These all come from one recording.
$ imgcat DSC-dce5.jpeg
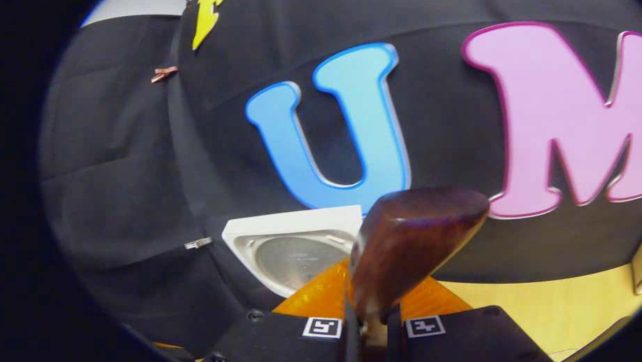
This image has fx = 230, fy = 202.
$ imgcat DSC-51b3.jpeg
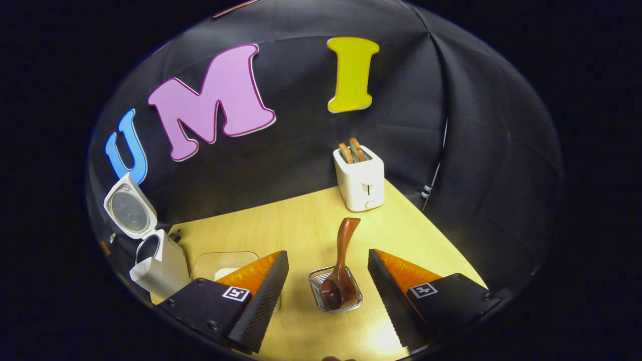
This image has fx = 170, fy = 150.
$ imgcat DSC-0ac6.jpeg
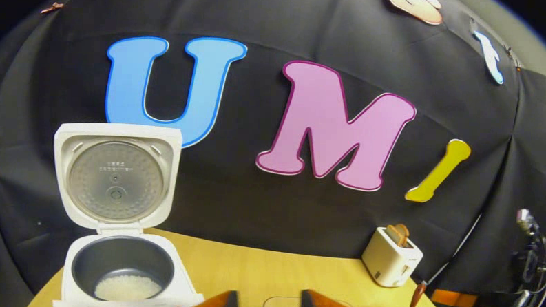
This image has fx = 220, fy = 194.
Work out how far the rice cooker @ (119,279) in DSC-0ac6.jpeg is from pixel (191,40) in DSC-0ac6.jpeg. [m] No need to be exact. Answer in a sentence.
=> Pixel (191,40) in DSC-0ac6.jpeg lies at a distance from the rice cooker @ (119,279) in DSC-0ac6.jpeg of about 0.60 metres.
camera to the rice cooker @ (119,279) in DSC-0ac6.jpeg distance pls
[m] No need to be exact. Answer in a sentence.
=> The camera is separated from the rice cooker @ (119,279) in DSC-0ac6.jpeg by 0.32 metres.
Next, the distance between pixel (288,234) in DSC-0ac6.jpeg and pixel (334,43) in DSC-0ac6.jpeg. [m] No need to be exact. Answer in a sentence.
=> Pixel (288,234) in DSC-0ac6.jpeg and pixel (334,43) in DSC-0ac6.jpeg sit about 0.60 metres from each other.
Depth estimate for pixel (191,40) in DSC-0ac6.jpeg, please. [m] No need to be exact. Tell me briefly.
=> Pixel (191,40) in DSC-0ac6.jpeg sits 0.40 metres from the camera.
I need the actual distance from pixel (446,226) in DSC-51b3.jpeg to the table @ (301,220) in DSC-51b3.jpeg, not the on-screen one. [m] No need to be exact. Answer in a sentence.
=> The segment joining pixel (446,226) in DSC-51b3.jpeg and the table @ (301,220) in DSC-51b3.jpeg has a length of 0.61 metres.
